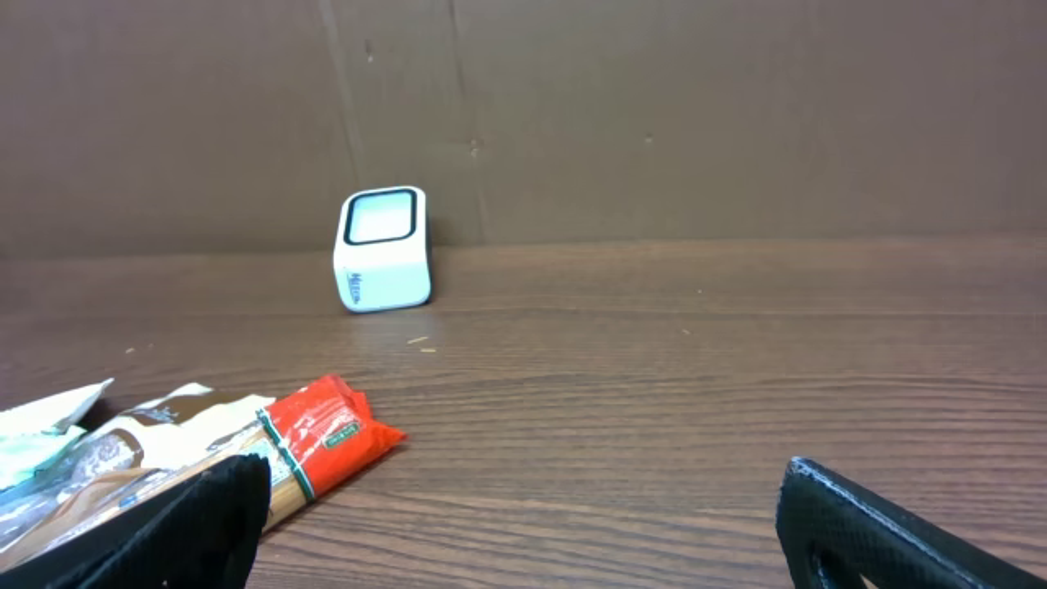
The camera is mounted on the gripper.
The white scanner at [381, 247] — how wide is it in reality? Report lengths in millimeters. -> 90 mm
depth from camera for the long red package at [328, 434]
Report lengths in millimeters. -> 325 mm
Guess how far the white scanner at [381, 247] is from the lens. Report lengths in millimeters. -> 514 mm
